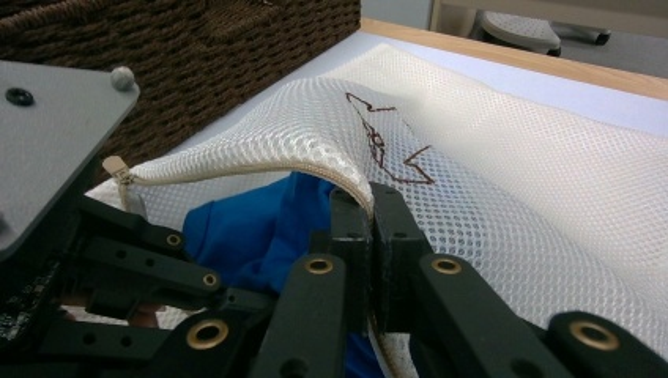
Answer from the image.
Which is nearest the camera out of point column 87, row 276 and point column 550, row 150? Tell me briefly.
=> I'd say point column 87, row 276.
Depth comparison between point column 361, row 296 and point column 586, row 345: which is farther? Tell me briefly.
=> Point column 361, row 296 is the more distant one.
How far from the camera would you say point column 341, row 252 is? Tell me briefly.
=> Looks like 7.8 cm.
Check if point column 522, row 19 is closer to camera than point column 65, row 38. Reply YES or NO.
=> NO
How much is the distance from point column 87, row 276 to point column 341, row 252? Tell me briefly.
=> Roughly 7.7 cm in a straight line.
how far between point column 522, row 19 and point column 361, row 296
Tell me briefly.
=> Roughly 195.1 cm.
